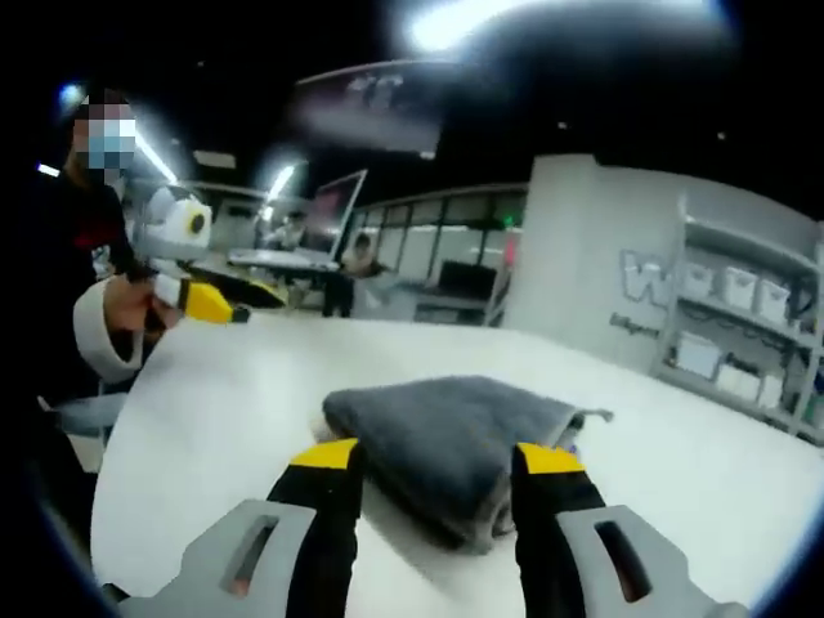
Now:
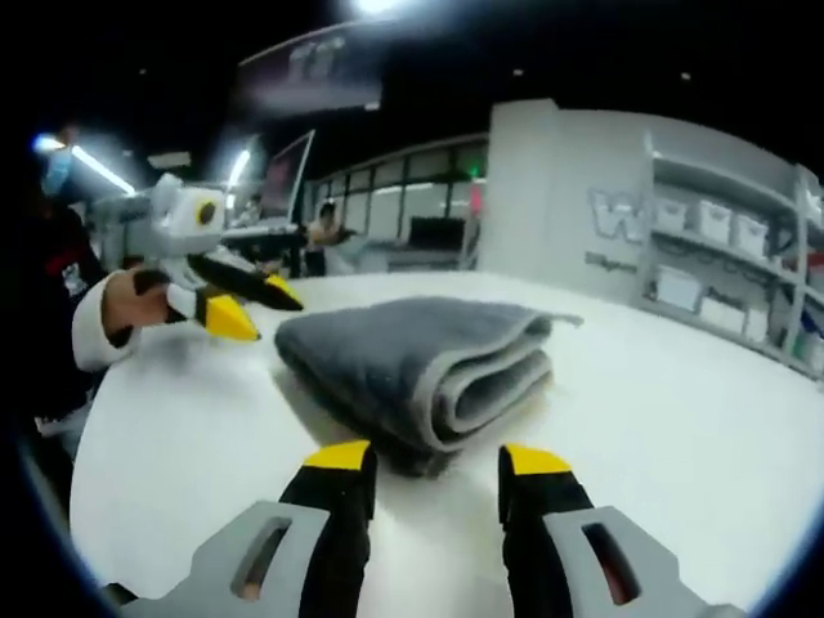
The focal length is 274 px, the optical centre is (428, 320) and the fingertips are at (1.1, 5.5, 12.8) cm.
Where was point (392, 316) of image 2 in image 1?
[437, 399]
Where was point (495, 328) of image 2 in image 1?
[540, 429]
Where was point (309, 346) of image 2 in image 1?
[361, 425]
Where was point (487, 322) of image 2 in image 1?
[531, 420]
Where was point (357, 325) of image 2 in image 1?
[404, 407]
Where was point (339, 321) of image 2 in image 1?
[386, 400]
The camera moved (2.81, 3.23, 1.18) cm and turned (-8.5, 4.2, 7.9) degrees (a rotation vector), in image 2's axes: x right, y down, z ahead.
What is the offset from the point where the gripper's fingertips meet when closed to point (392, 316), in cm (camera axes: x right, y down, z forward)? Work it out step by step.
Same point in image 1: (437, 399)
Lens distortion: too large to triangulate
Depth ≈ 19.9 cm
Right of the camera = (x − centre x) × depth ÷ focal length = (392 − 428) × 19.9 ÷ 274 = -2.6 cm
Down from the camera = (y − centre y) × depth ÷ focal length = (316 − 320) × 19.9 ÷ 274 = -0.3 cm
From the fingertips = (right, down, depth) − fingertips = (-2.6, -0.3, 19.9) − (1.1, 5.5, 12.8) = (-3.7, -5.8, 7.1) cm
Between the fingers? no
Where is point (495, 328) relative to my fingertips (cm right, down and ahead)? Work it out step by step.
Same point in image 1: (540, 429)
Lens distortion: too large to triangulate
Depth ≈ 17.0 cm
Right of the camera = (x − centre x) × depth ÷ focal length = (495 − 428) × 17.0 ÷ 274 = 4.2 cm
Down from the camera = (y − centre y) × depth ÷ focal length = (328 − 320) × 17.0 ÷ 274 = 0.5 cm
From the fingertips = (right, down, depth) − fingertips = (4.2, 0.5, 17.0) − (1.1, 5.5, 12.8) = (3.1, -5.0, 4.2) cm
Between the fingers? no
